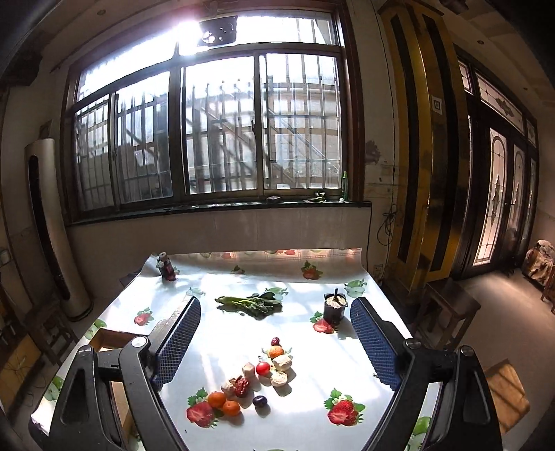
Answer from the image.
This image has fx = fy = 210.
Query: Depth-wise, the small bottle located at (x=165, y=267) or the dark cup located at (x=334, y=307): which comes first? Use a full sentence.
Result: Looking at the small bottle located at (x=165, y=267) and the dark cup located at (x=334, y=307), what sits nearer the lens is the dark cup.
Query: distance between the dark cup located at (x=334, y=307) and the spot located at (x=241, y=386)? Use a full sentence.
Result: The distance of the dark cup located at (x=334, y=307) from the spot located at (x=241, y=386) is about 30.2 cm.
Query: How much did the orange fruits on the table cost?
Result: Can't tell from the photo.
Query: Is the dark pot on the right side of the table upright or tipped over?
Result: The dark pot is standing upright.
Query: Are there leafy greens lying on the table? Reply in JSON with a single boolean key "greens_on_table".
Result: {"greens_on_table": true}
